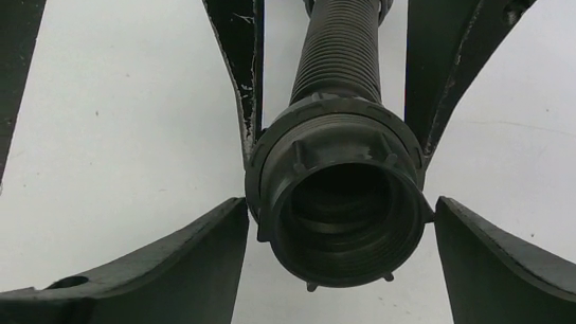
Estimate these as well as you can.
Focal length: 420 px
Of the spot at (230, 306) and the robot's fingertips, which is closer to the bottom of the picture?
The spot at (230, 306)
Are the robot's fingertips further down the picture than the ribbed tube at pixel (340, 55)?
Yes
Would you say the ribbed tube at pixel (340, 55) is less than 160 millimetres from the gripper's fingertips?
Yes
